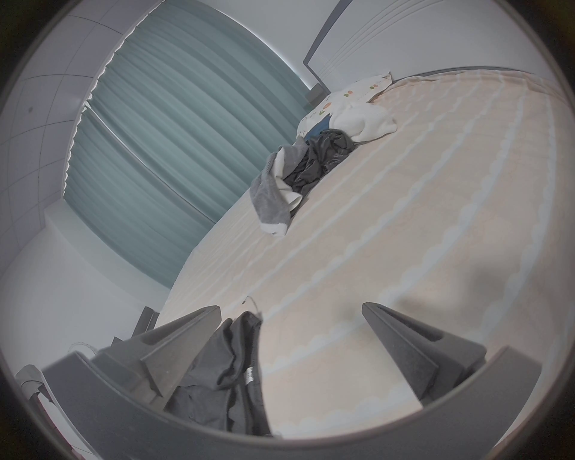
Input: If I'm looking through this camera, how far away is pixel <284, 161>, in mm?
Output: That's 359 millimeters.
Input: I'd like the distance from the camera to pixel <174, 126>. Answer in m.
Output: I'd estimate 1.128 meters.
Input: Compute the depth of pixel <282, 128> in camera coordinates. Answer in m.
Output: The depth is 1.335 meters.
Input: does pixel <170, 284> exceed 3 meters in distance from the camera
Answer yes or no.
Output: no
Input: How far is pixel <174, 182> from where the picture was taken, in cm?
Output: Depth: 140.8 centimeters.
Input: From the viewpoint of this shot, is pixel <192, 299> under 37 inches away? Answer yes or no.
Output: yes
